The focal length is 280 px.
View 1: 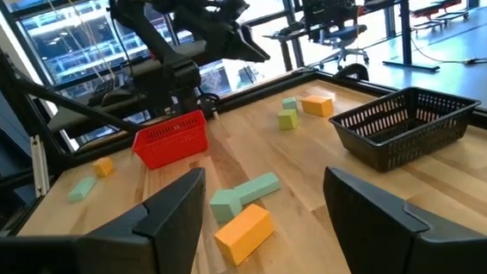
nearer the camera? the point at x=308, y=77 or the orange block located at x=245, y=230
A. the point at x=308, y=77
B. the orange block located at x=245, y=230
B.
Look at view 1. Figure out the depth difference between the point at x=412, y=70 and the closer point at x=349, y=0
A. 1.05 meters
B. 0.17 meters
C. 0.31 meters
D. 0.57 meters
D.
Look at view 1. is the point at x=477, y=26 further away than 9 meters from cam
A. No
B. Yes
A.
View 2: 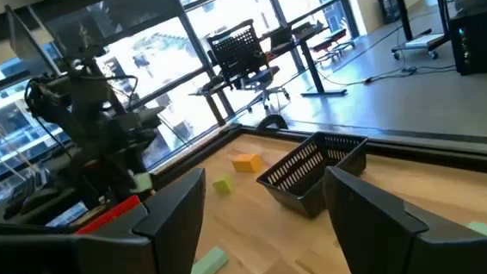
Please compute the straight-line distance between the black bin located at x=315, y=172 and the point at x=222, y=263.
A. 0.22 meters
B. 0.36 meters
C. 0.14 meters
A.
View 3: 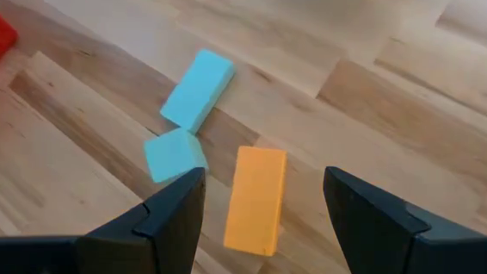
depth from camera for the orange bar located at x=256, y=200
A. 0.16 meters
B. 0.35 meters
A.
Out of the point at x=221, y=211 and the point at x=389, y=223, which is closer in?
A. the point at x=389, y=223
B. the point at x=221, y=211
A.
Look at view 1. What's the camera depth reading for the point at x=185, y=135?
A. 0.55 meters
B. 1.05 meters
A.
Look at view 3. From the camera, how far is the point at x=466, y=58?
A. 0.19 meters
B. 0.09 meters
A.
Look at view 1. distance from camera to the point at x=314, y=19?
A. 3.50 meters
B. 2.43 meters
B.
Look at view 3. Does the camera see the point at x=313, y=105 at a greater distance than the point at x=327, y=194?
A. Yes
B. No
A.
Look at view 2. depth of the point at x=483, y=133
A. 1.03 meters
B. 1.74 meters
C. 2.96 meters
B.
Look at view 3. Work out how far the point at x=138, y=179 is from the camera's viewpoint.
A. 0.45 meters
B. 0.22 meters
B.
